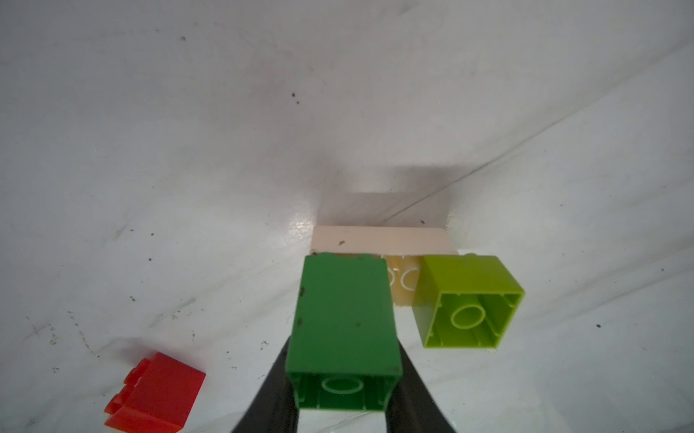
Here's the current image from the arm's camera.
three-part TCP move to the lime green brick located at <468, 295> = Right by 5 cm, up by 2 cm, forward by 0 cm
the red lego brick located at <150, 406> lateral offset from jaws = Left by 12 cm
forward gap from fingertips along the tool axis to the red lego brick located at <150, 406> = 2 cm
Vertical fingertip aim correction toward the red lego brick located at <150, 406> (wrist cam) = Down
